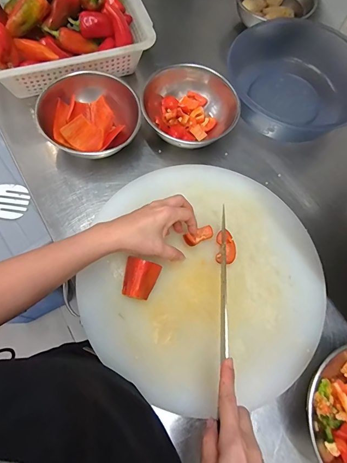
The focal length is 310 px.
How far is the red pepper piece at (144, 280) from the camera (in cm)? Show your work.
Endpoints: (144, 260), (133, 298)
Real size ~ 5.7 cm
Size in pixels = sqrt((144 - 133)**2 + (298 - 260)**2) = 40 px
Depth = focal length * real size / size in pixels = 310 * 5.7 / 40 = 44.2 cm
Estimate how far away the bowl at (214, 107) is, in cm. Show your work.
Endpoints: (141, 105), (240, 105)
Real size ~ 17.8 cm
Size in pixels = 240 - 141 = 99 px
Depth = focal length * real size / size in pixels = 310 * 17.8 / 99 = 55.7 cm
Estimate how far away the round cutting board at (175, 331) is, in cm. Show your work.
Endpoints: (199, 164), (199, 419)
Real size ~ 39.0 cm
Size in pixels = 419 - 164 = 255 px
Depth = focal length * real size / size in pixels = 310 * 39.0 / 255 = 47.4 cm
